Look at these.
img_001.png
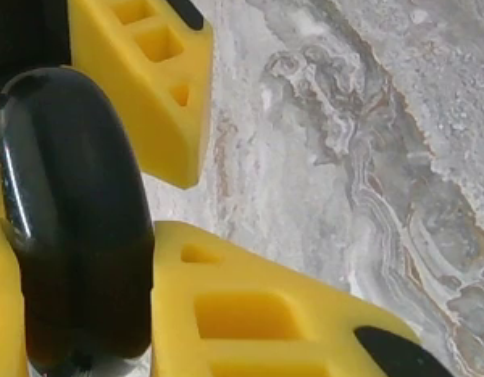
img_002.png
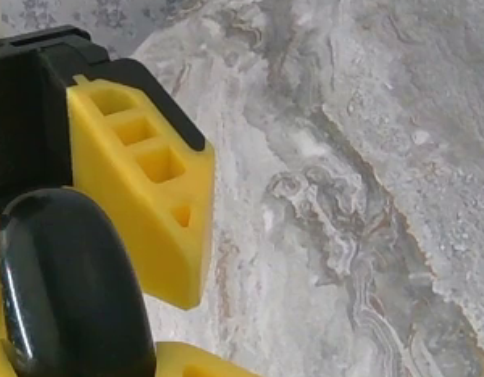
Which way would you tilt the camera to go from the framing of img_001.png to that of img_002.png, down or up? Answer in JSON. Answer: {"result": "up"}
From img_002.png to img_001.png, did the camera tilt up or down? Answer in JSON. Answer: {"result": "down"}
